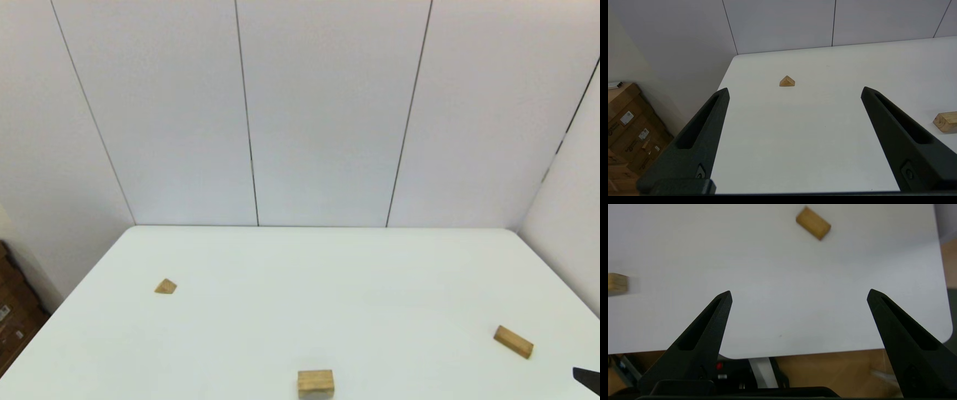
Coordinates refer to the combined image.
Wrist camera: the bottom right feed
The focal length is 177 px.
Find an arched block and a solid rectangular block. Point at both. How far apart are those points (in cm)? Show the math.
Arched block: at (617, 282), depth: about 29.5 cm
Solid rectangular block: at (813, 223), depth: about 30.8 cm
Gap in the image plane: about 34.8 cm
Depth gap = 30.8 - 29.5 = 1.3 cm
Total distance = sqrt(gap in the image plane^2 + depth gap^2) = sqrt(34.8^2 + 1.3^2) = 34.8 cm
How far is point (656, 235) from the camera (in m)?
0.325
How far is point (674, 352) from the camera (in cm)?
7.5
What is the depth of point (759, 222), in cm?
32.4
